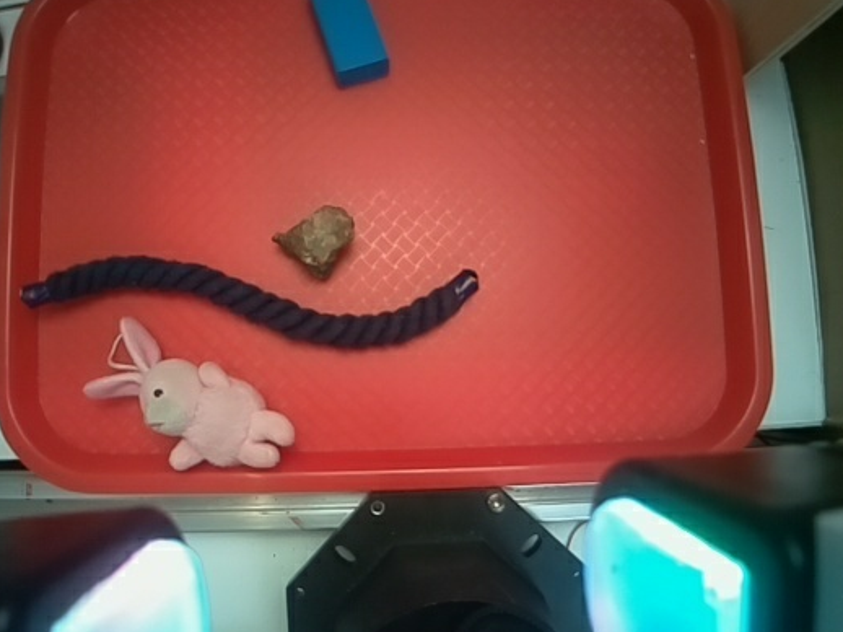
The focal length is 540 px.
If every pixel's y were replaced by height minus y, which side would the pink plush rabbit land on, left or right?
Left.
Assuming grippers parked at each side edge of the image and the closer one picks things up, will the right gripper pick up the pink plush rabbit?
No.
